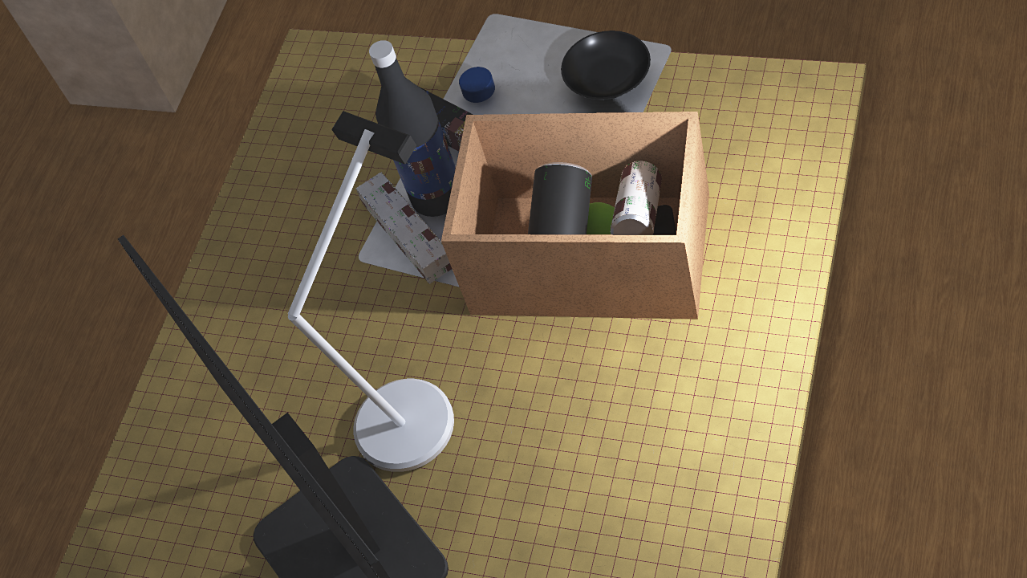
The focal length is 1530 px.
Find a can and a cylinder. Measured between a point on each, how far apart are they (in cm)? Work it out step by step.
Can: pixel (637, 200), depth ≈ 191.1 cm
Cylinder: pixel (476, 84), depth ≈ 221.6 cm
Gap across the image ≈ 27.7 cm
Depth gap = 221.6 - 191.1 = 30.5 cm
Distance = √(gap across the image² + depth gap²) = √(27.7² + 30.5²) = 41.2 cm
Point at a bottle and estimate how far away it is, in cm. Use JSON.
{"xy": [424, 128], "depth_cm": 198.8}
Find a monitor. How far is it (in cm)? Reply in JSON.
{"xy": [295, 519], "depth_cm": 189.5}
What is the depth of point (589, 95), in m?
2.177
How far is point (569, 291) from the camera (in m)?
1.943
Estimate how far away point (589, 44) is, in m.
2.225
